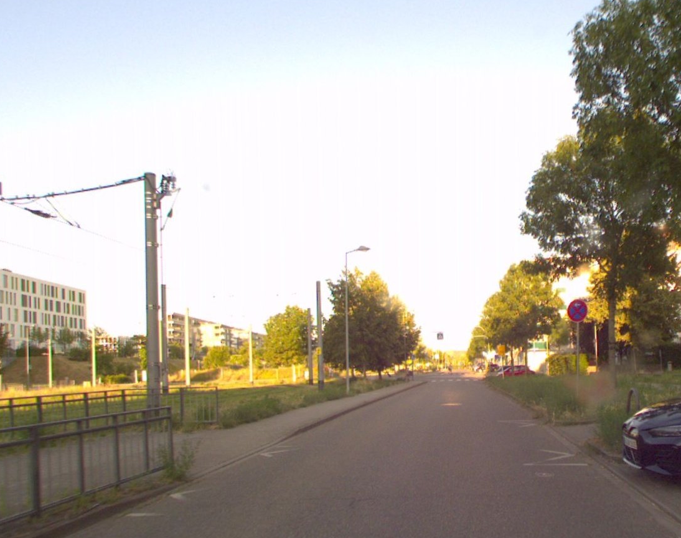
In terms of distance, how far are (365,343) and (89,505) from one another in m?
39.0

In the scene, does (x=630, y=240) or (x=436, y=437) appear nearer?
(x=436, y=437)

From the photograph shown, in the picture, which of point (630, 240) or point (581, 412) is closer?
point (581, 412)

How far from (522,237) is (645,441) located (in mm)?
13037

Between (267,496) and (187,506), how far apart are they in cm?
89

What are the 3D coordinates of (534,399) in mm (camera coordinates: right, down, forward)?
(6130, 3987, 17947)

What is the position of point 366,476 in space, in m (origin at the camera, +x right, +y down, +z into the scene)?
(0.38, 2.78, 8.03)

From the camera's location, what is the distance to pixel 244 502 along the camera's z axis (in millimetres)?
6995

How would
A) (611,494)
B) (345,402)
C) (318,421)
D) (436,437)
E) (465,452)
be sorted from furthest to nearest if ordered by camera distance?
(345,402) > (318,421) > (436,437) > (465,452) > (611,494)

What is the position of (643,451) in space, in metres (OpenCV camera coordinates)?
(3.62, 2.10, 6.50)

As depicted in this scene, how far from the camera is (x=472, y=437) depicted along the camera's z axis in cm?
1175

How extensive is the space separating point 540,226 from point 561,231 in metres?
1.05

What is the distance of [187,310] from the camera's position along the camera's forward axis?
48.2m

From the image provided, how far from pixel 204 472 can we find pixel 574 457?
18.9 feet

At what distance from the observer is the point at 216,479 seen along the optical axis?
8856mm

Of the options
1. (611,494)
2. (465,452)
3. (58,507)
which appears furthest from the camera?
(465,452)

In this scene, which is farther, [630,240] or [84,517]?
[630,240]

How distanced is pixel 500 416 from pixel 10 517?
12.6m

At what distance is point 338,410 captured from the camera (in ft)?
65.3

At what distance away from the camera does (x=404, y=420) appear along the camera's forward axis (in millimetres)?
16174

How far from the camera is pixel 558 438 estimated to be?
1107cm

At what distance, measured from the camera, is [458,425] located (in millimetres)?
14162

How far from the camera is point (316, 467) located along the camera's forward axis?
9123 mm
